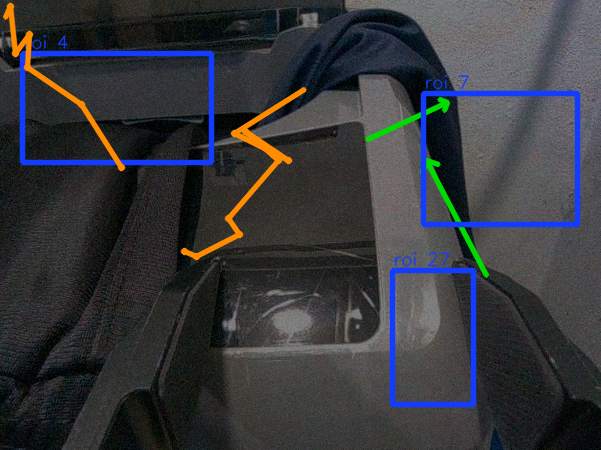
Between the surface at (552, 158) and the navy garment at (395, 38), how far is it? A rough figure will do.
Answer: The distance is about 0.41 metres.
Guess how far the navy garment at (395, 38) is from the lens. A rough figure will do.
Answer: Its depth is about 0.21 metres.
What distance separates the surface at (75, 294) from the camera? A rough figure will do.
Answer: 0.11 metres, roughly.
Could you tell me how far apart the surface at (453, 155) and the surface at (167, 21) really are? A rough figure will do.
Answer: Estimated: 0.32 metres.
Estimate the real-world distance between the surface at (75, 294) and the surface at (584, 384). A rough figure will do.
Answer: approx 0.12 metres
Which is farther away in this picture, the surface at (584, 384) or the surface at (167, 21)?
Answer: The surface at (167, 21) is the farther one.
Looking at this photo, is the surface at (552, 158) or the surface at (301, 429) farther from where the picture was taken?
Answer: That would be the surface at (552, 158).
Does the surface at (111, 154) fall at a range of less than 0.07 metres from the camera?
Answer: no
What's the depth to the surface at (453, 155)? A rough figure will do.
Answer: 0.23 metres or so.
